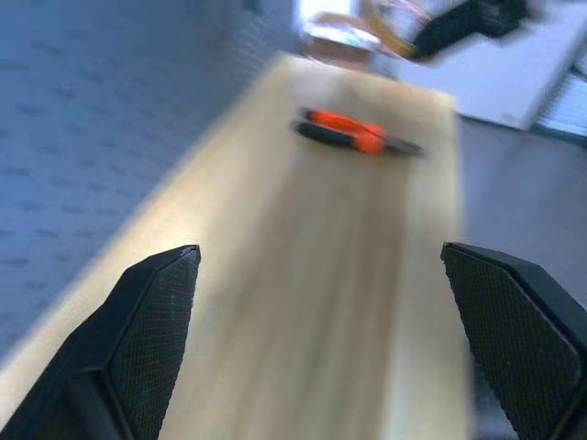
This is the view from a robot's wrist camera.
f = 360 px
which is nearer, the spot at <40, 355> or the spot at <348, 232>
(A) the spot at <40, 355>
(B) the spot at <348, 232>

A

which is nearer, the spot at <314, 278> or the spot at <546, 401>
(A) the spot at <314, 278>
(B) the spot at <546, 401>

B

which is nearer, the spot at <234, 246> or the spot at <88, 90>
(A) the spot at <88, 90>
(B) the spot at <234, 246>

A

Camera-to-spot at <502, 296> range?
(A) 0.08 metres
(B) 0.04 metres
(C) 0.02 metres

A

